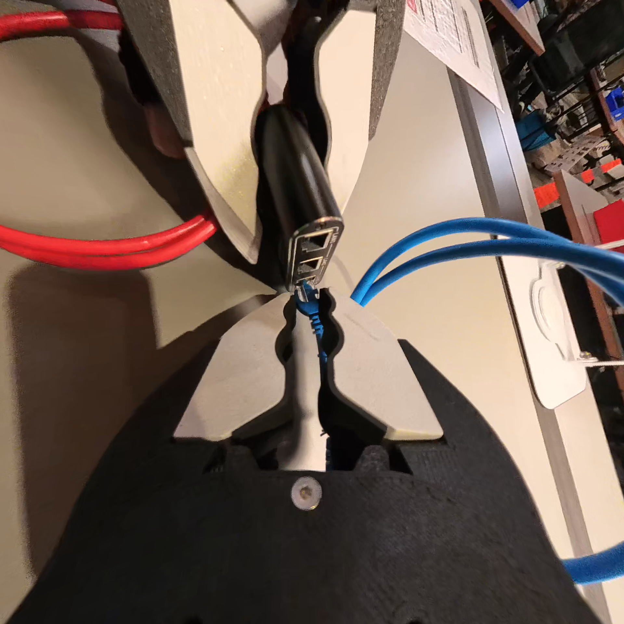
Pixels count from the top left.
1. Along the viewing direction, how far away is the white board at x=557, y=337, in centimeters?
roughly 34.4 cm
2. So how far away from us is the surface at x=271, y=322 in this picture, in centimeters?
roughly 10.4 cm
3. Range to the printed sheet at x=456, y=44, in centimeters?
roughly 39.1 cm
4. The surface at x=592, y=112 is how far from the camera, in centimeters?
roughly 368.2 cm
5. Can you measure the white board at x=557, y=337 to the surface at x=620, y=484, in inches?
roughly 72.4 in
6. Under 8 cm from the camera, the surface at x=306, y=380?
no
